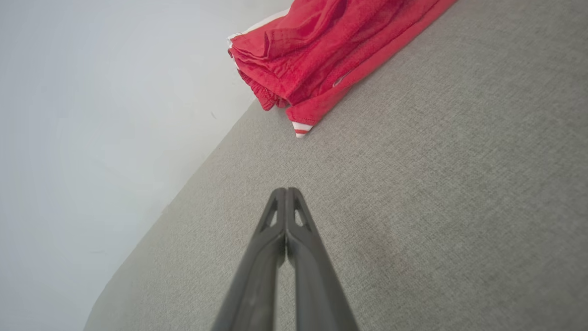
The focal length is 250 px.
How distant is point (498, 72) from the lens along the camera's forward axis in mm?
139

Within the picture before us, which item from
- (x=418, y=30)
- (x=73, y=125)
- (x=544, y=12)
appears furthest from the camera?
(x=73, y=125)

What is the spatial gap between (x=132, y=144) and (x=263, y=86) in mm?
458

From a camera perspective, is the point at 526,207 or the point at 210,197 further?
the point at 210,197

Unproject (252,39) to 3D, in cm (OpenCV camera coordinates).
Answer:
(-4.0, -12.2, 23.7)

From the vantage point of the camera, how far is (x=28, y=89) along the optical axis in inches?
16.63

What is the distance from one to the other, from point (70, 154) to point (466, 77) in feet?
2.244

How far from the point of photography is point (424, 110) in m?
0.159

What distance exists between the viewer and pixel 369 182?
6.30 inches

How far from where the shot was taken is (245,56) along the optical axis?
227 mm

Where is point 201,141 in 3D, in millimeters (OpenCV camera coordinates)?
(-215, -55, 573)

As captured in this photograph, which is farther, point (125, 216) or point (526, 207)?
point (125, 216)

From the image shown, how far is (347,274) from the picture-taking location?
142mm

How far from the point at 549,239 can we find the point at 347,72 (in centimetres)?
15.9

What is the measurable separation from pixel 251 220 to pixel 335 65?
0.149 m

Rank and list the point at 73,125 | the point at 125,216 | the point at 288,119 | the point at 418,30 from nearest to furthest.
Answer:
the point at 418,30 < the point at 288,119 < the point at 73,125 < the point at 125,216

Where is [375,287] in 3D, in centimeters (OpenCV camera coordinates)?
(4.4, 6.5, 13.0)

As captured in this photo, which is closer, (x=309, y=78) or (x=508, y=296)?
(x=508, y=296)

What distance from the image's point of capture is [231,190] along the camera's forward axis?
0.872ft

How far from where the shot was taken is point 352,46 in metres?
0.189

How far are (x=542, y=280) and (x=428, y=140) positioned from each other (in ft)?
0.279

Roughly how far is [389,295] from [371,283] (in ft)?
0.036

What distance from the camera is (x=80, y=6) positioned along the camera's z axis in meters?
0.379
